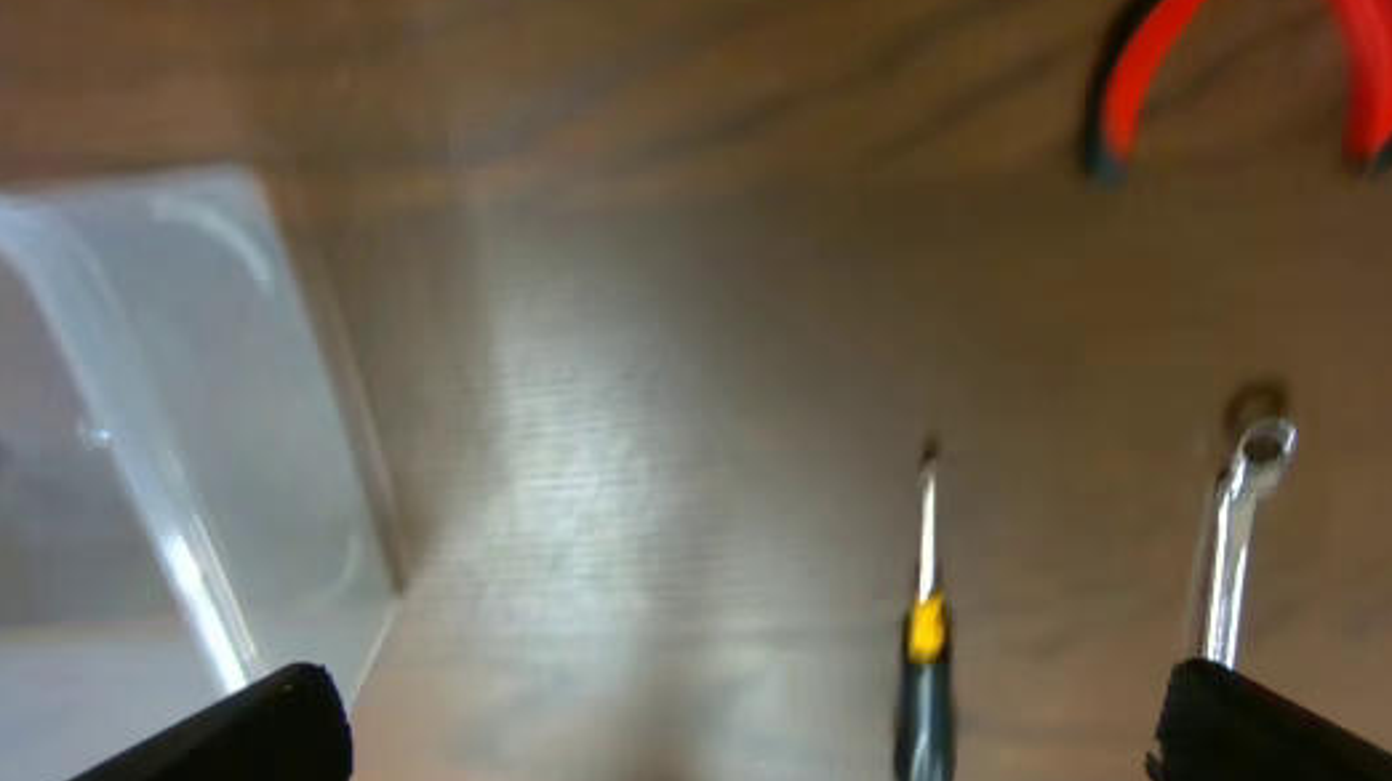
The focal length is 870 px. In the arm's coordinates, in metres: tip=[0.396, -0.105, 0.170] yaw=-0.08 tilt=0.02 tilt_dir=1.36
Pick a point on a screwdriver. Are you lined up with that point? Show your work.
Screwdriver: at (924, 742)
Where the gripper would land: (738, 291)
Offset right in the image ≈ 0.069 m
Offset up in the image ≈ -0.165 m
Image right, in the arm's axes = (cos(yaw), sin(yaw)) = (cos(-0.08), sin(-0.08)) = (0.997, -0.080)
Image up, in the arm's axes = (-sin(yaw), cos(yaw)) = (0.080, 0.997)
Move = offset right × image right + offset up × image up = 0.069 × (0.997, -0.080) + (-0.165) × (0.080, 0.997) = (0.056, -0.170) m
New position = tip + move = (0.396, -0.105) + (0.056, -0.170) = (0.452, -0.275) m
Distance to move = √(0.056² + (-0.170)²) = 0.179 m
Lined up (within 0.02 m)? 0.179 ≥ 0.02, so no
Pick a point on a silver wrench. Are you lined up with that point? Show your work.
Silver wrench: at (1262, 454)
Where the gripper would land: (738, 291)
Offset right in the image ≈ 0.171 m
Offset up in the image ≈ -0.051 m
Image right, in the arm's axes = (cos(yaw), sin(yaw)) = (cos(-0.08), sin(-0.08)) = (0.997, -0.080)
Image up, in the arm's axes = (-sin(yaw), cos(yaw)) = (0.080, 0.997)
Move = offset right × image right + offset up × image up = 0.171 × (0.997, -0.080) + (-0.051) × (0.080, 0.997) = (0.166, -0.065) m
New position = tip + move = (0.396, -0.105) + (0.166, -0.065) = (0.562, -0.170) m
Distance to move = √(0.166² + (-0.065)²) = 0.178 m
Lined up (within 0.02 m)? 0.178 ≥ 0.02, so no
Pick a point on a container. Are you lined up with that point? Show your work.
Container: at (132, 542)
Where the gripper would land: (738, 291)
Offset right in the image ≈ -0.219 m
Offset up in the image ≈ -0.098 m
Image right, in the arm's axes = (cos(yaw), sin(yaw)) = (cos(-0.08), sin(-0.08)) = (0.997, -0.080)
Image up, in the arm's axes = (-sin(yaw), cos(yaw)) = (0.080, 0.997)
Move = offset right × image right + offset up × image up = -0.219 × (0.997, -0.080) + (-0.098) × (0.080, 0.997) = (-0.226, -0.080) m
New position = tip + move = (0.396, -0.105) + (-0.226, -0.080) = (0.170, -0.185) m
Distance to move = √((-0.226)² + (-0.080)²) = 0.240 m
Lined up (within 0.02 m)? 0.240 ≥ 0.02, so no
